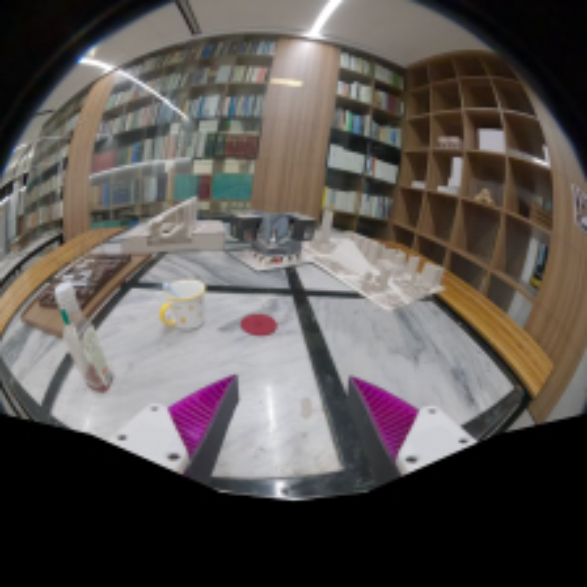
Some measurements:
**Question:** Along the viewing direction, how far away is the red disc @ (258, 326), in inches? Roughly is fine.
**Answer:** 22in

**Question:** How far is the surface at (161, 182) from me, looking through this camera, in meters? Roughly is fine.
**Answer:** 2.01m

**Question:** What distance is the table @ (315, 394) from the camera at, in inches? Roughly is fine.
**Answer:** 15in

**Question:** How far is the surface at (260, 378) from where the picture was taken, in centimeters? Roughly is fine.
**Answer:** 40cm

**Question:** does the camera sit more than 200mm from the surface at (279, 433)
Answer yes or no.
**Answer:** yes

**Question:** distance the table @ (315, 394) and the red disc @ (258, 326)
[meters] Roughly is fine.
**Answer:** 0.23m

